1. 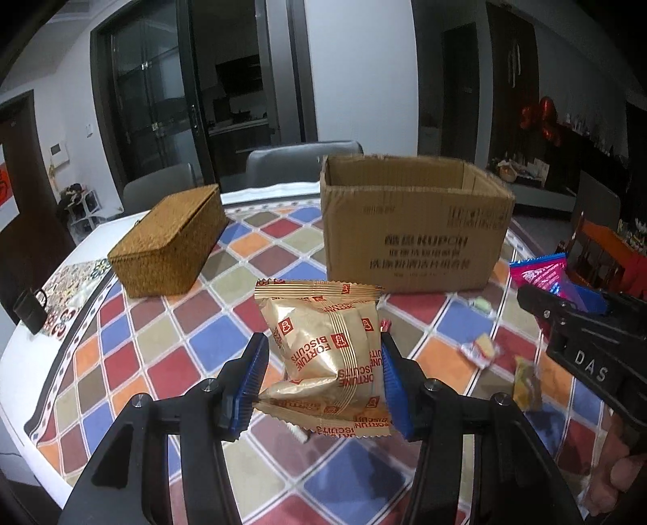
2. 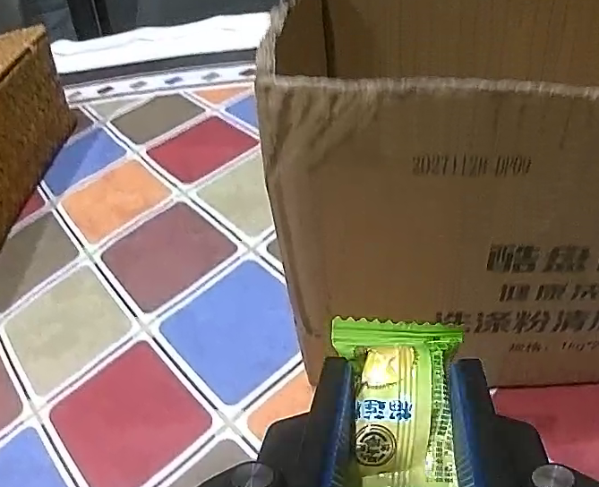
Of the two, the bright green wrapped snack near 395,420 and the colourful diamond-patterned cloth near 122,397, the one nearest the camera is the bright green wrapped snack.
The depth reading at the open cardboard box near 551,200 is 14 cm.
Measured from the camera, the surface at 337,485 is 8 cm away.
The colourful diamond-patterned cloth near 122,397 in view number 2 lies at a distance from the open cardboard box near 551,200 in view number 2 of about 21 cm.
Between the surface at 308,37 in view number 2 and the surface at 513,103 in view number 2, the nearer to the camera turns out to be the surface at 513,103 in view number 2.
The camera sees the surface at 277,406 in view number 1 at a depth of 9 cm.
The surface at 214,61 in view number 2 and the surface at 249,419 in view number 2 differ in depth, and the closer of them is the surface at 249,419 in view number 2.
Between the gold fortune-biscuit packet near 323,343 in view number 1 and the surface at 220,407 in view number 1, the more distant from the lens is the gold fortune-biscuit packet near 323,343 in view number 1.
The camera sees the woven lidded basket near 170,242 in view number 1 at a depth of 31 cm.
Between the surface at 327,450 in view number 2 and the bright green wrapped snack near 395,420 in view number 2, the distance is 3 cm.
